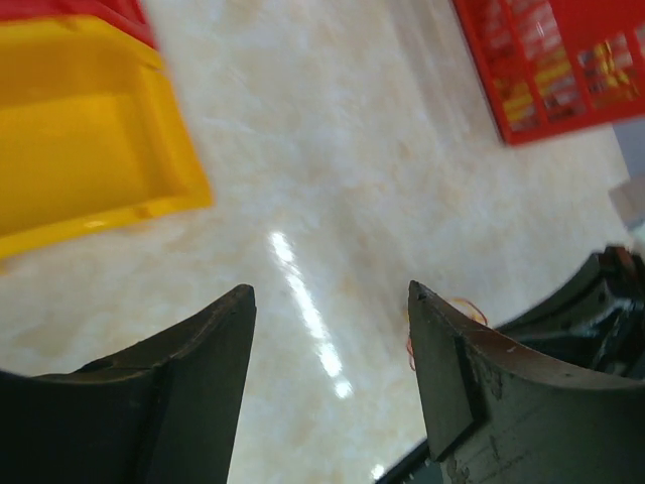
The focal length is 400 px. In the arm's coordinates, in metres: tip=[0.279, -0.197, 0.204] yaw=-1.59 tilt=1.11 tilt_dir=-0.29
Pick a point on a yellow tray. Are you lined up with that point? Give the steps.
Yellow tray: at (97, 155)
Going straight down, the gripper lands at: (223, 302)
Error right in the image ≈ -0.098 m
Error up in the image ≈ 0.105 m
Image right, in the arm's axes = (cos(yaw), sin(yaw)) = (cos(-1.59), sin(-1.59)) = (-0.019, -1.000)
Image up, in the arm's axes = (-sin(yaw), cos(yaw)) = (1.000, -0.019)
Move = error right · image right + error up · image up = -0.098 · (-0.019, -1.000) + 0.105 · (1.000, -0.019) = (0.107, 0.096) m
Target = tip + move = (0.279, -0.197) + (0.107, 0.096) = (0.386, -0.101) m
Distance to move = √(0.107² + 0.096²) = 0.144 m
Lined up (within 0.02 m)? 0.144 ≥ 0.02, so no
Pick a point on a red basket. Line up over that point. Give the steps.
Red basket: at (560, 63)
Going straight down, the gripper lands at: (223, 302)
Error right in the image ≈ 0.304 m
Error up in the image ≈ 0.238 m
Image right, in the arm's axes = (cos(yaw), sin(yaw)) = (cos(-1.59), sin(-1.59)) = (-0.019, -1.000)
Image up, in the arm's axes = (-sin(yaw), cos(yaw)) = (1.000, -0.019)
Move = error right · image right + error up · image up = 0.304 · (-0.019, -1.000) + 0.238 · (1.000, -0.019) = (0.232, -0.309) m
Target = tip + move = (0.279, -0.197) + (0.232, -0.309) = (0.511, -0.506) m
Distance to move = √(0.232² + (-0.309)²) = 0.386 m
Lined up before moving (within 0.02 m)? 0.386 ≥ 0.02, so no
